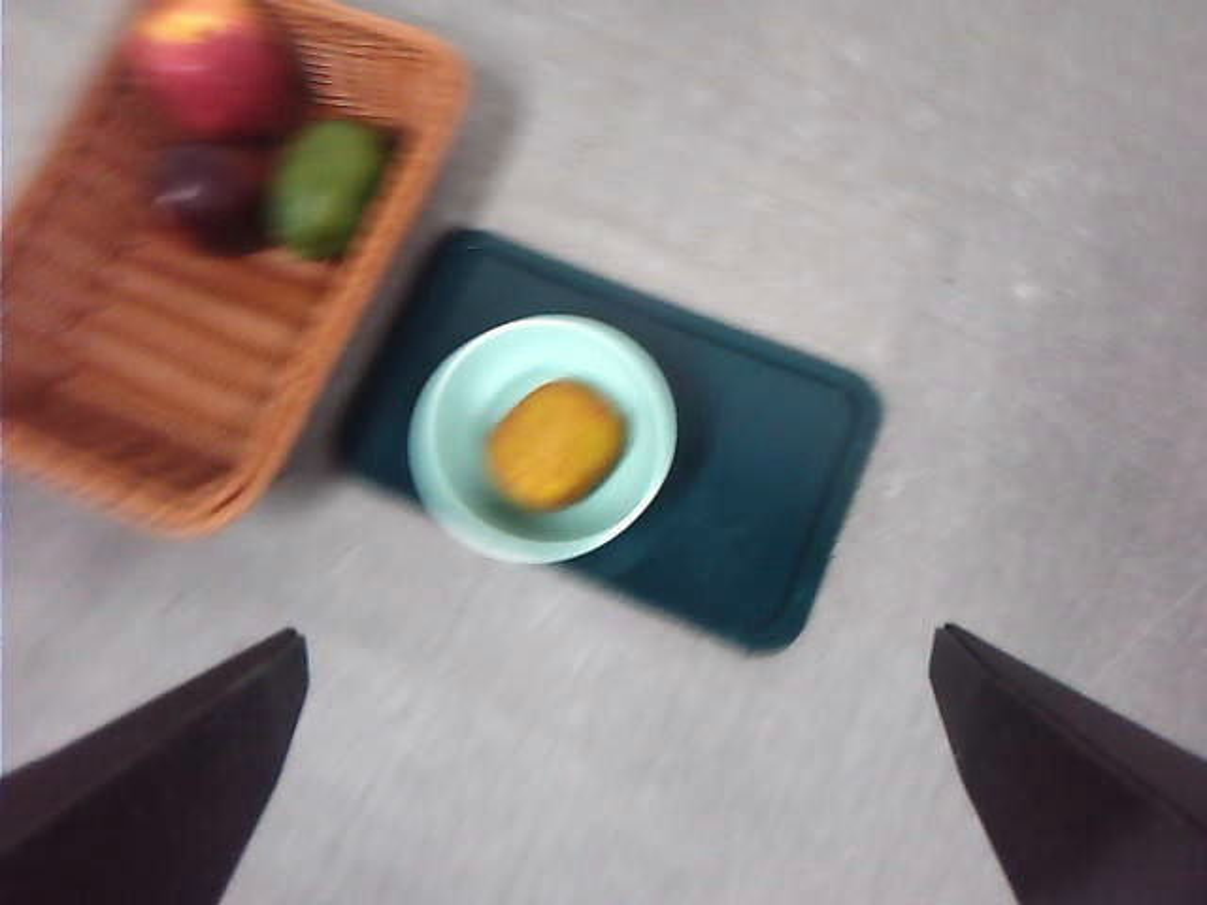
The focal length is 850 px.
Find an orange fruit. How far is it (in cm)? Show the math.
Position in the image: (557, 444)
Edges: (503, 497), (604, 396)
Size in the image = sqrt((604 - 503)^2 + (497 - 396)^2) = 143 px
Real size ≈ 7.2 cm
Depth = focal length * real size / size in the image = 850 * 7.2 / 143 = 42.8 cm
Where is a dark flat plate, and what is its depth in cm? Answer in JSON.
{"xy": [774, 474], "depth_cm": 45.2}
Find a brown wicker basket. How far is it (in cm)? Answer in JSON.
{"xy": [180, 283], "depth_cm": 48.3}
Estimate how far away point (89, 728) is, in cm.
43.3
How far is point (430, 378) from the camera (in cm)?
47.4
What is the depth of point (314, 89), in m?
0.501
